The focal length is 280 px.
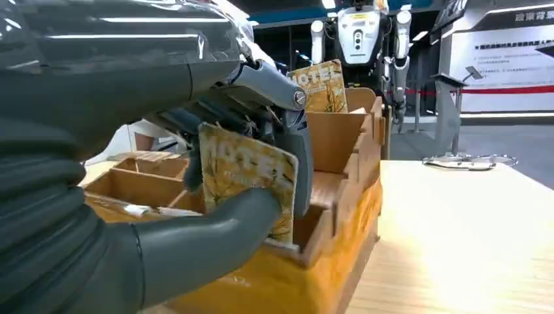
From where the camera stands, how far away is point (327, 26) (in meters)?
2.047

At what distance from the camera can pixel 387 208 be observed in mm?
331
